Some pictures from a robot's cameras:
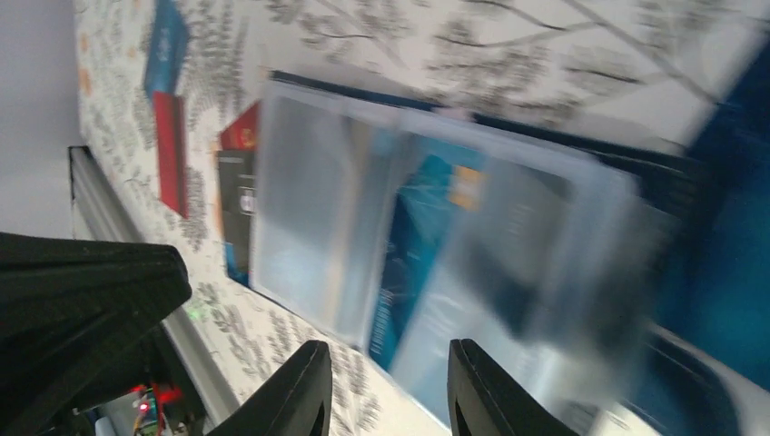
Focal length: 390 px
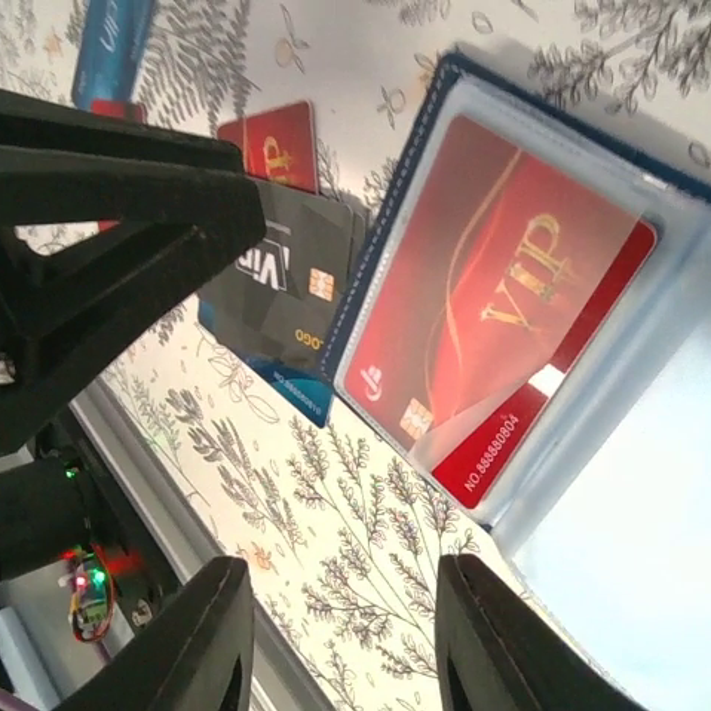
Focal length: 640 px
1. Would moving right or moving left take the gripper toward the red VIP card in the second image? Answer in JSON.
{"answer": "right"}
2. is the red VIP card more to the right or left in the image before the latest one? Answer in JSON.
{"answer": "left"}
